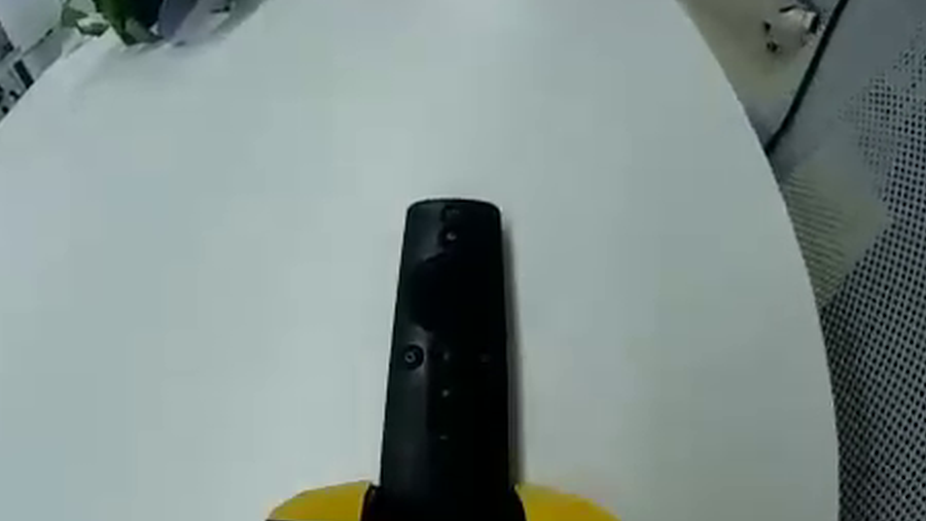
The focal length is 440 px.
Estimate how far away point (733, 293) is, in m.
0.150
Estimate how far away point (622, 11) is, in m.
0.285
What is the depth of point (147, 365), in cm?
16.2
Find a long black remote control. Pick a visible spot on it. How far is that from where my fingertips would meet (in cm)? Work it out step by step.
Where the fingertips would meet: pixel (438, 436), depth ≈ 12.4 cm
Long black remote control: pixel (439, 507), depth ≈ 10.0 cm
Ahead = object depth - fingertip depth = 10.0 - 12.4 = -2.4 cm
Right of the fingertips ≈ 0.1 cm
Down from the fingertips ≈ 1.1 cm
Straight-line distance = √(ahead² + right² + down²) = √((-2.4)² + 0.1² + 1.1²) = 2.6 cm
